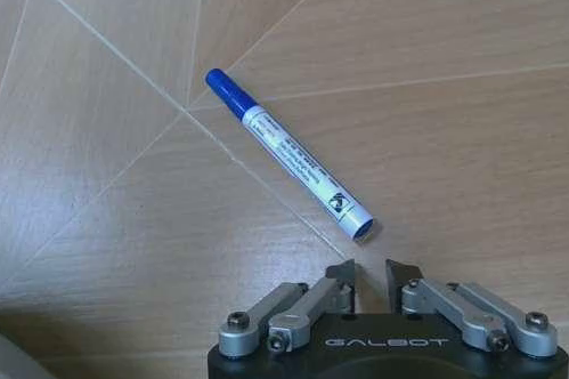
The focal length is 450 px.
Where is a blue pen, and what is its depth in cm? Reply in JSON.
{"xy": [352, 217], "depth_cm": 23.2}
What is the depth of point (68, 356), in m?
0.246
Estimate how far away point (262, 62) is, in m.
0.297
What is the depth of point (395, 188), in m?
0.251
